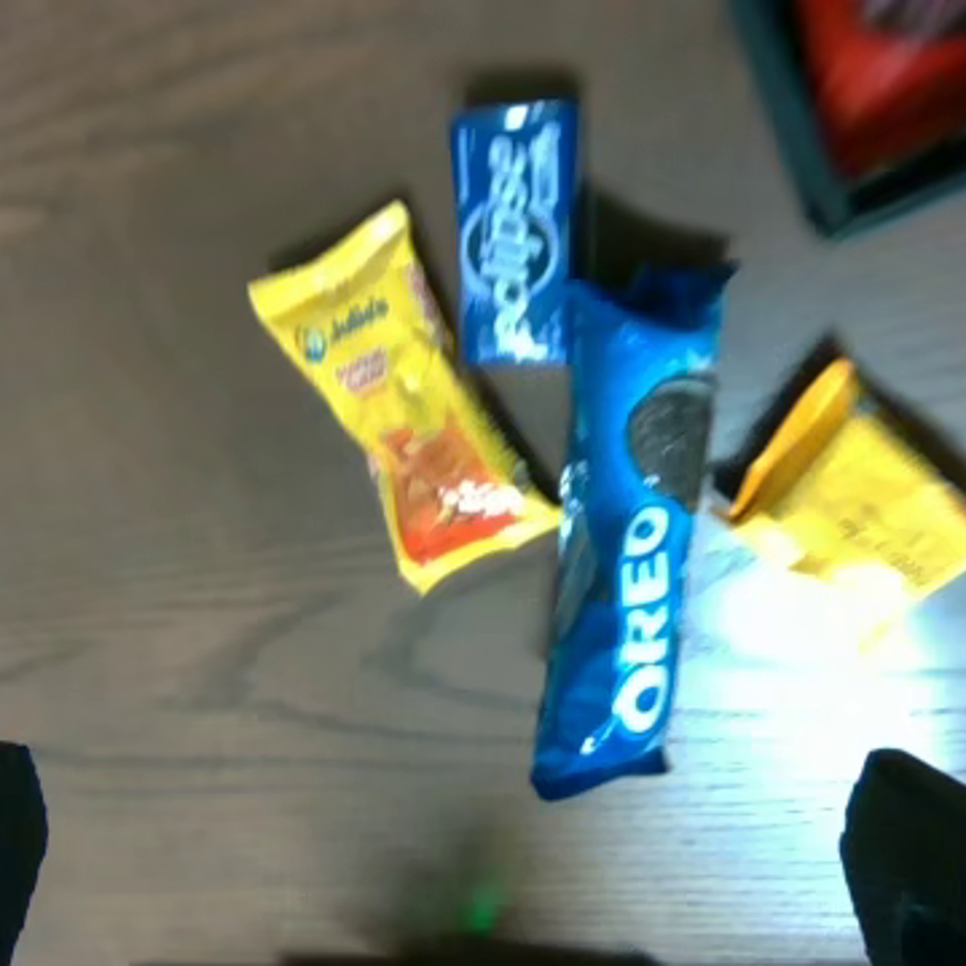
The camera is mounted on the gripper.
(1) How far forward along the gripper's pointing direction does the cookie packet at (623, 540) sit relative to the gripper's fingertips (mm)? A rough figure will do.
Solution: 163 millimetres
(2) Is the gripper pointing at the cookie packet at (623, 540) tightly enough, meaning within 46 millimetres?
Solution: no
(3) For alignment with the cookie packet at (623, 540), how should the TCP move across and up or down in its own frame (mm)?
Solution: right: 58 millimetres; down: 61 millimetres
